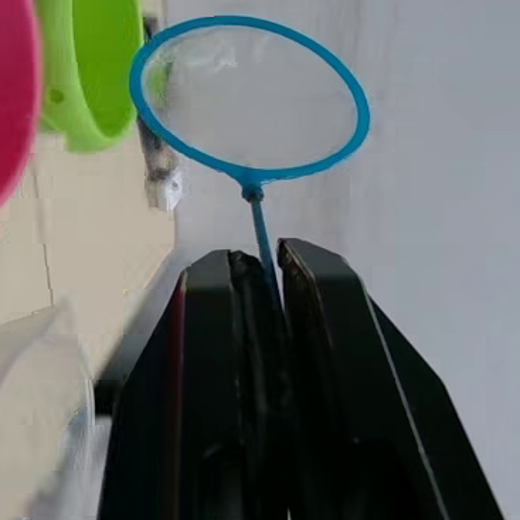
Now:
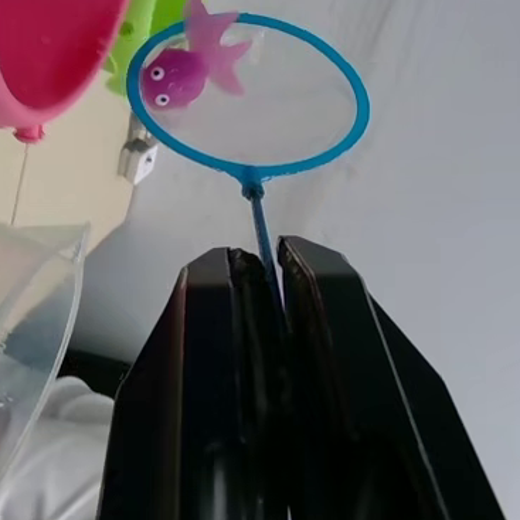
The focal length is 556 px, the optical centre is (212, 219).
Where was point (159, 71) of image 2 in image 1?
moved
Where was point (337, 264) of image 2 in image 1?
on the gripper
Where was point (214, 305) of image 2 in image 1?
on the gripper
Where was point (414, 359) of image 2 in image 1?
on the gripper
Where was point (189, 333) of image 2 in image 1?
on the gripper
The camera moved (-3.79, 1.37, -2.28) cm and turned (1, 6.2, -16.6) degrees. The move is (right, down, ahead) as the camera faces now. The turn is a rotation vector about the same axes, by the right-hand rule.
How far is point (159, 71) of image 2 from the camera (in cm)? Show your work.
In image 1: it moved, so can't triangulate
Depth by eye ~ 17.1 cm
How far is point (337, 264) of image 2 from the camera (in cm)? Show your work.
In image 1: it moves with the camera, so can't triangulate
Depth by eye ~ 7.8 cm
